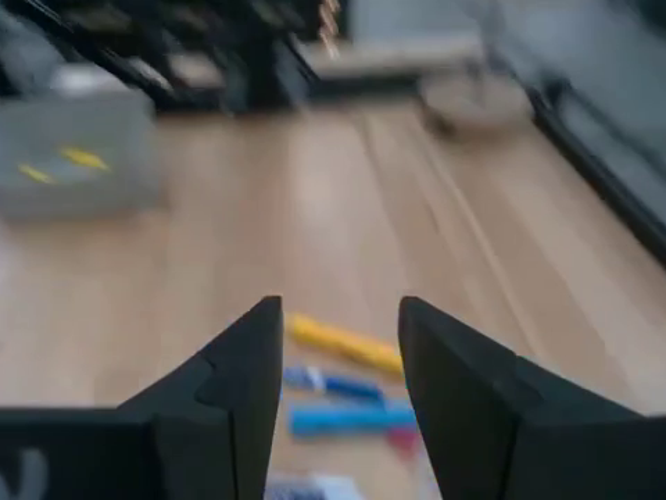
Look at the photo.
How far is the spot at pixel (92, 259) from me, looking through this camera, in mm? 464 millimetres
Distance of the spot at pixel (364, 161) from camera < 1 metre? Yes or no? yes
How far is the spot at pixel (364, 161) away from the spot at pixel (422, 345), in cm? 53 centimetres
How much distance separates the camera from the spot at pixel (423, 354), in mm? 90 millimetres
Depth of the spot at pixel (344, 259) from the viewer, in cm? 47 centimetres
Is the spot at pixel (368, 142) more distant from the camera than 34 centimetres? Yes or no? yes
